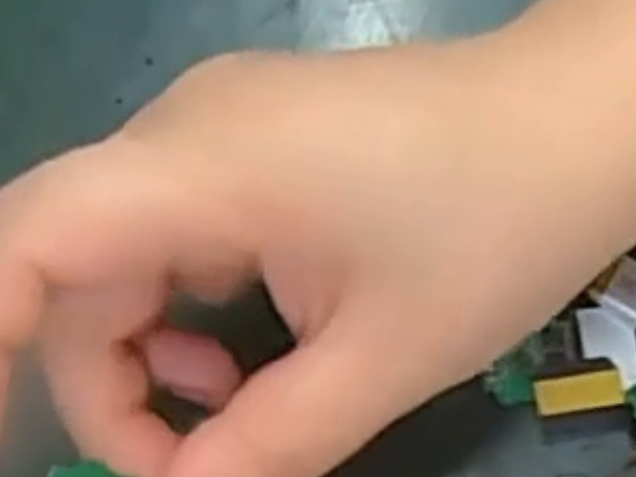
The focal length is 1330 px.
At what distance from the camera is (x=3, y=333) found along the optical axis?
0.697 ft

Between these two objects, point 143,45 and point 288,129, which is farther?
point 143,45

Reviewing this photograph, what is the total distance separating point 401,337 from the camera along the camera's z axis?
23.6 cm

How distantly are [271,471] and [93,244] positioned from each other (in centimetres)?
5.1

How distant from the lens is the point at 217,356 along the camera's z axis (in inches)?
10.38

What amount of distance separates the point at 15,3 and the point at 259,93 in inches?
5.97

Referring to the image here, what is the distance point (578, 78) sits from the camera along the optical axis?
0.822 feet

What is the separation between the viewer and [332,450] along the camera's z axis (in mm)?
235

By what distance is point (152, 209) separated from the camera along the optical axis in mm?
216

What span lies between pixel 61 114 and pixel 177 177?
144mm

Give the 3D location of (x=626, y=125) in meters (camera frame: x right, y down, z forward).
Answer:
(0.058, -0.021, 0.246)

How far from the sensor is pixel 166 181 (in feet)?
0.71

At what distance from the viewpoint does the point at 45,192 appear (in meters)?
0.22

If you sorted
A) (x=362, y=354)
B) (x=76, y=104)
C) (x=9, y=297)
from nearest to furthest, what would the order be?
(x=9, y=297)
(x=362, y=354)
(x=76, y=104)

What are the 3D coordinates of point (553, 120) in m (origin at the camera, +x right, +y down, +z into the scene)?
(0.043, -0.022, 0.242)

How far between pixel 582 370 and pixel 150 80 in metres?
0.14

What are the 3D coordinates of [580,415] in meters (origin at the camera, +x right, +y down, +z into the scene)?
(0.063, 0.042, 0.315)

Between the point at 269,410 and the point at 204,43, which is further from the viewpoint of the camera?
the point at 204,43

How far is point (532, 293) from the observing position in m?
0.24

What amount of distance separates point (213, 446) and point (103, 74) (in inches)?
5.95

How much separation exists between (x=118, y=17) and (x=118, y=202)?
0.513 ft

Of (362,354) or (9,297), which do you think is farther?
(362,354)

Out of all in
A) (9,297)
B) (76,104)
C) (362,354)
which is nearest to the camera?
(9,297)
